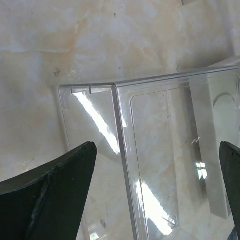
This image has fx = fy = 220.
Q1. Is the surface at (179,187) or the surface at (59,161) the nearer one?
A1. surface at (59,161)

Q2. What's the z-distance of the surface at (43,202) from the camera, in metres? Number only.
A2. 0.087

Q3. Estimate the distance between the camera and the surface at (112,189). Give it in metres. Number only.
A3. 0.249

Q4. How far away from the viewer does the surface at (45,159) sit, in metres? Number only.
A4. 0.209

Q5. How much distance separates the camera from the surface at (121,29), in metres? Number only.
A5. 0.234

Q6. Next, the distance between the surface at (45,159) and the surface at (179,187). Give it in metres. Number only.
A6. 0.195

